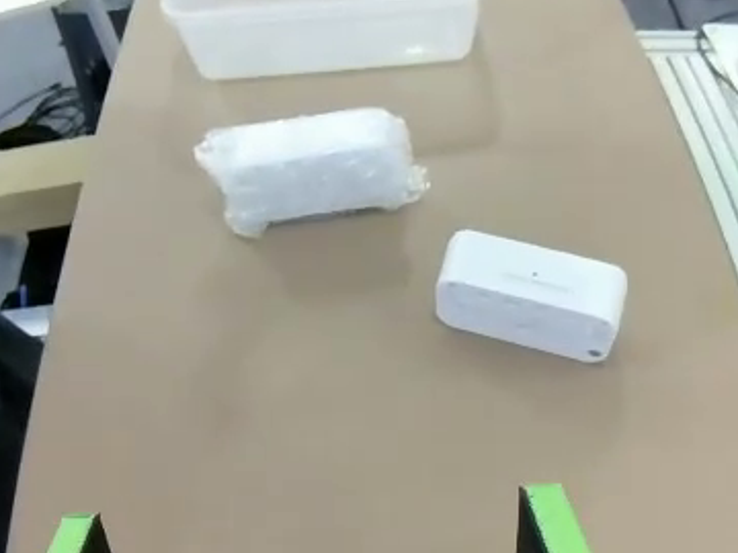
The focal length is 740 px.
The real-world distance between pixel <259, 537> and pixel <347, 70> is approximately 48.4 centimetres.
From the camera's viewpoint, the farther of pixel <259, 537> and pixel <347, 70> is pixel <347, 70>.
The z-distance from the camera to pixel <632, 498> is 49.4 centimetres.
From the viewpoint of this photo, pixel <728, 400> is 53.1 centimetres away.
